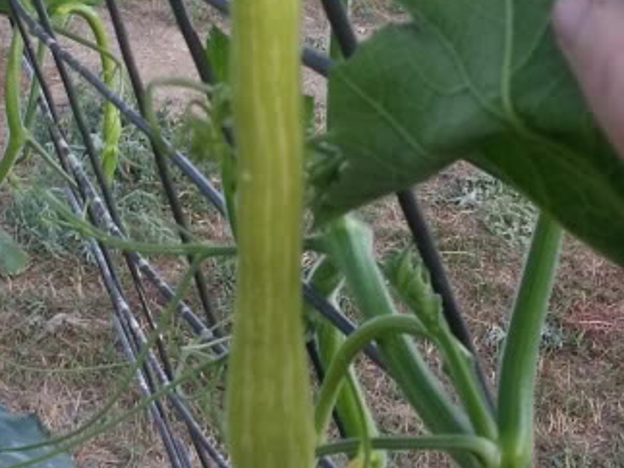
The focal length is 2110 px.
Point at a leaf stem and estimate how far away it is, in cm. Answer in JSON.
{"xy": [526, 343], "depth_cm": 59.9}
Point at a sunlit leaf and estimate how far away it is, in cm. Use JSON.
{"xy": [483, 62], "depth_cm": 48.0}
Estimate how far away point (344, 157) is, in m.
0.50
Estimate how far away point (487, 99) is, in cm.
48.3
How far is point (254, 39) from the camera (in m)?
0.38
